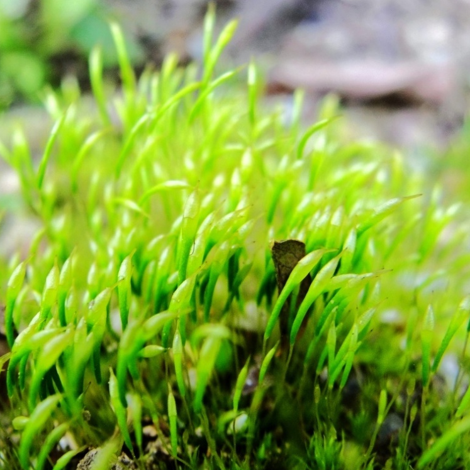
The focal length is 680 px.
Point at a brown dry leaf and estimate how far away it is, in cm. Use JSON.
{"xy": [367, 78], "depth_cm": 6.2}
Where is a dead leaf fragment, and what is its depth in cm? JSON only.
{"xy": [282, 272], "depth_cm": 2.9}
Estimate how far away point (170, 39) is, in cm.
7.0
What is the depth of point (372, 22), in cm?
7.4
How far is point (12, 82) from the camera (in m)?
0.063
